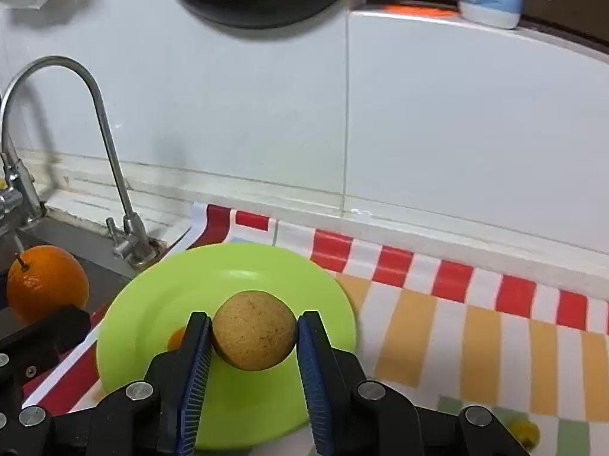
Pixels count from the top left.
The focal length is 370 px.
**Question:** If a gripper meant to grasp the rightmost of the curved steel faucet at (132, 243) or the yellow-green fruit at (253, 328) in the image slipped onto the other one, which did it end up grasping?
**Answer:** the curved steel faucet

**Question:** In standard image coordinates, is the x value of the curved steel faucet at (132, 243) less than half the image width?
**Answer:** yes

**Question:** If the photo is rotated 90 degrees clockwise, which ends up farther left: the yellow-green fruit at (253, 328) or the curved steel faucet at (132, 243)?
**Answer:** the yellow-green fruit

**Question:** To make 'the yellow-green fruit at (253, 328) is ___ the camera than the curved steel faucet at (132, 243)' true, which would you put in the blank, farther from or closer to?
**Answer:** closer to

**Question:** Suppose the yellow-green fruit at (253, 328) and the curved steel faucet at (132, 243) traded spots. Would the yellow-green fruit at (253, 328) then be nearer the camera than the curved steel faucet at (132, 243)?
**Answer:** no

